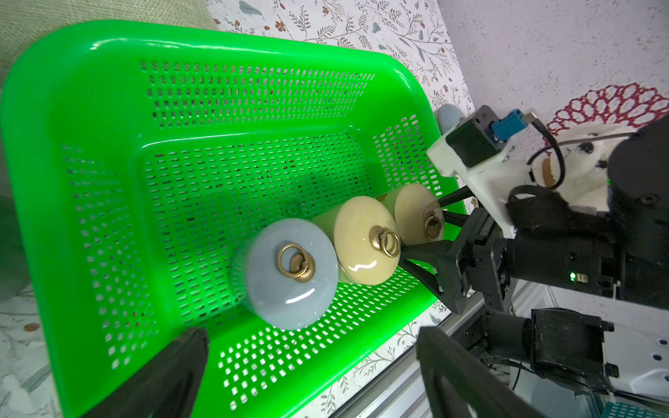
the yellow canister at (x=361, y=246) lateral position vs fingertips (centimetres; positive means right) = 4
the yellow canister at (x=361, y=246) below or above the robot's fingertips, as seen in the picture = above
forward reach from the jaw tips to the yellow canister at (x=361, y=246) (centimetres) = 11
